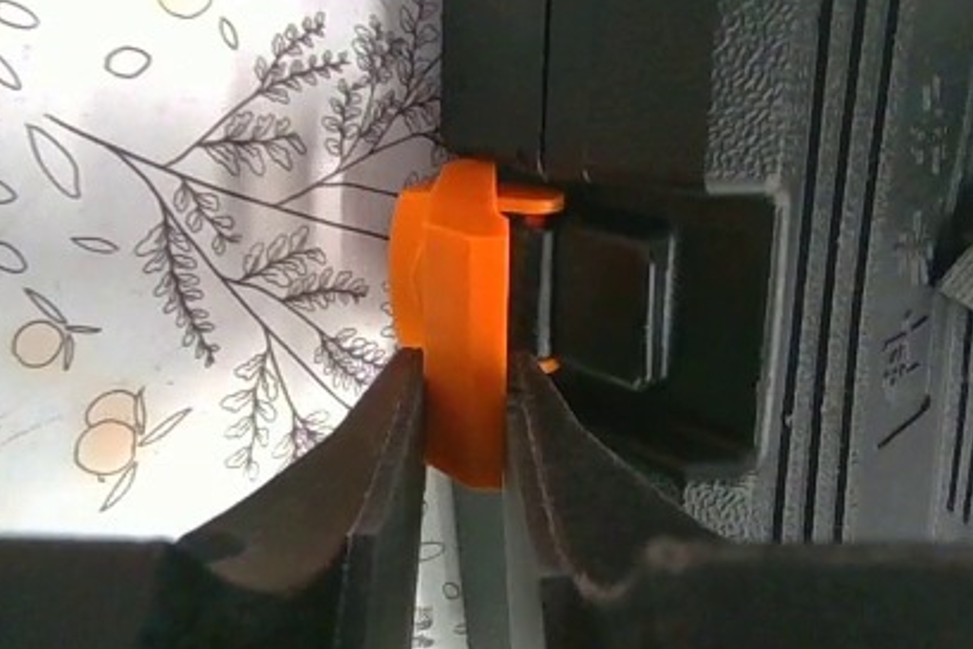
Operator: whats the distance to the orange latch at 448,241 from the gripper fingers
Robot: About 2.9 centimetres.
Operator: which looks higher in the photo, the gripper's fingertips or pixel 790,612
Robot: The gripper's fingertips.
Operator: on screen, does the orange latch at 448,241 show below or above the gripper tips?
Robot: Above.
